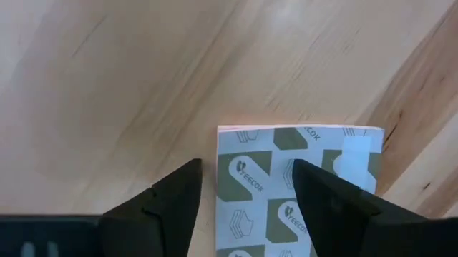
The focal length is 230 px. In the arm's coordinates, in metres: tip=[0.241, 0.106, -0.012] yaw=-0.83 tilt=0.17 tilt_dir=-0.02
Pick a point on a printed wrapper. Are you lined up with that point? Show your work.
Printed wrapper: at (278, 187)
Spot straight below the gripper: (251, 170)
Gap right in the picture ~ 0.014 m
Gap up in the picture ~ -0.010 m
Picture right, in the arm's axes = (cos(yaw), sin(yaw)) = (cos(-0.83), sin(-0.83)) = (0.675, -0.738)
Picture up, in the arm's axes = (-sin(yaw), cos(yaw)) = (0.738, 0.675)
Move = gap right * picture right + gap up * picture up = 0.014 * (0.675, -0.738) + (-0.010) * (0.738, 0.675) = (0.002, -0.017) m
New position = tip + move = (0.241, 0.106) + (0.002, -0.017) = (0.243, 0.089) m
Distance to move = sqrt(0.002**2 + (-0.017)**2) = 0.017 m
Lined up (within 0.02 m)? 0.017 < 0.02, so yes
